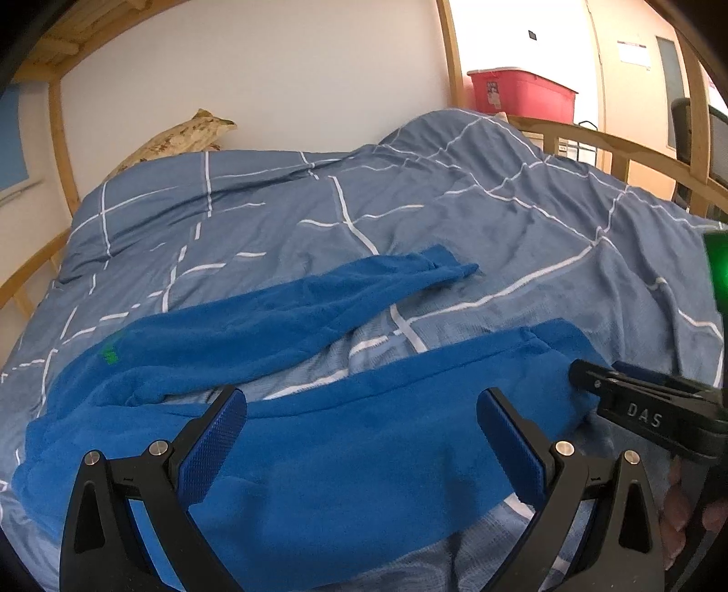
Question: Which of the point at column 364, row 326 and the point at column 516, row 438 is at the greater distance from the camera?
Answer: the point at column 364, row 326

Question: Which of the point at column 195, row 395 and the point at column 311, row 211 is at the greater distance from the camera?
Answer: the point at column 311, row 211

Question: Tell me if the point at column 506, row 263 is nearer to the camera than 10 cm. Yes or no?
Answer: no

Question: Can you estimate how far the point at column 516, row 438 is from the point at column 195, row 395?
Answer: 24.7 cm

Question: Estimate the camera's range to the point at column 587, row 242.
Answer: 30.4 cm

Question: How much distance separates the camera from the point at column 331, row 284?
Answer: 30.3 cm

